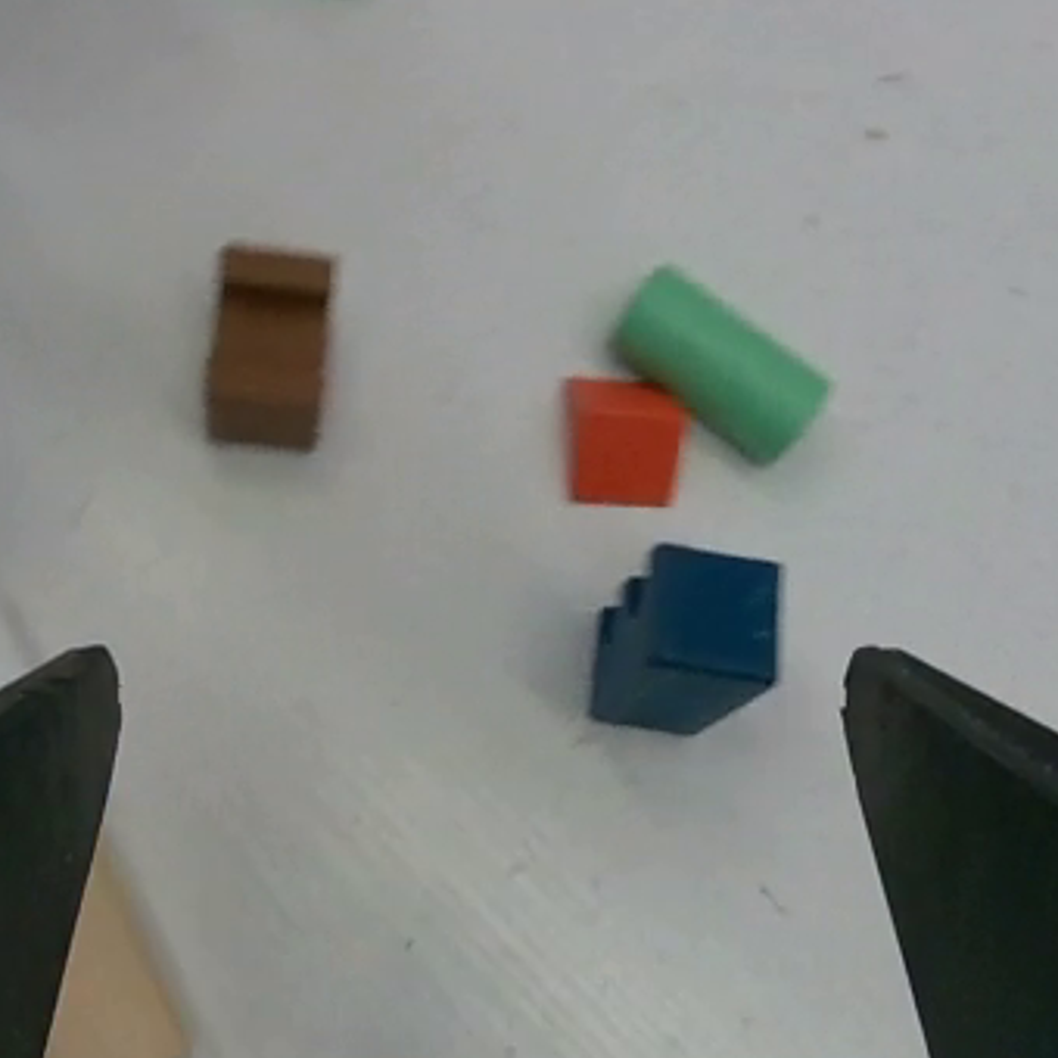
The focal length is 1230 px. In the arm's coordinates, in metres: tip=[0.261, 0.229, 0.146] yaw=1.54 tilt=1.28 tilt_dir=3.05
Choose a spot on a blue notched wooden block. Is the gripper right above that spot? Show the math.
Blue notched wooden block: pixel (689, 630)
Spot straight below the gripper: (371, 825)
Offset right in the image ≈ 0.062 m
Offset up in the image ≈ 0.036 m
Image right, in the arm's axes = (cos(yaw), sin(yaw)) = (cos(1.54), sin(1.54)) = (0.031, 1.000)
Image up, in the arm's axes = (-sin(yaw), cos(yaw)) = (-1.000, 0.031)
Move = offset right × image right + offset up × image up = 0.062 × (0.031, 1.000) + 0.036 × (-1.000, 0.031) = (-0.034, 0.063) m
New position = tip + move = (0.261, 0.229) + (-0.034, 0.063) = (0.227, 0.292) m
Distance to move = √((-0.034)² + 0.063²) = 0.072 m
Lined up (within 0.02 m)? 0.072 ≥ 0.02, so no
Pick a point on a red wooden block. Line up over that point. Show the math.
Red wooden block: pixel (627, 427)
Spot straight below the gripper: (371, 825)
Offset right in the image ≈ 0.062 m
Offset up in the image ≈ 0.103 m
Image right, in the arm's axes = (cos(yaw), sin(yaw)) = (cos(1.54), sin(1.54)) = (0.031, 1.000)
Image up, in the arm's axes = (-sin(yaw), cos(yaw)) = (-1.000, 0.031)
Move = offset right × image right + offset up × image up = 0.062 × (0.031, 1.000) + 0.103 × (-1.000, 0.031) = (-0.101, 0.065) m
New position = tip + move = (0.261, 0.229) + (-0.101, 0.065) = (0.160, 0.294) m
Distance to move = √((-0.101)² + 0.065²) = 0.120 m
Lined up before the move (within 0.02 m)? 0.120 ≥ 0.02, so no
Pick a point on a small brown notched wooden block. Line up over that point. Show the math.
Small brown notched wooden block: pixel (269, 359)
Spot straight below the gripper: (371, 825)
Offset right in the image ≈ -0.033 m
Offset up in the image ≈ 0.109 m
Image right, in the arm's axes = (cos(yaw), sin(yaw)) = (cos(1.54), sin(1.54)) = (0.031, 1.000)
Image up, in the arm's axes = (-sin(yaw), cos(yaw)) = (-1.000, 0.031)
Move = offset right × image right + offset up × image up = -0.033 × (0.031, 1.000) + 0.109 × (-1.000, 0.031) = (-0.110, -0.030) m
New position = tip + move = (0.261, 0.229) + (-0.110, -0.030) = (0.151, 0.199) m
Distance to move = √((-0.110)² + (-0.030)²) = 0.114 m
Lined up before the move (within 0.02 m)? 0.114 ≥ 0.02, so no
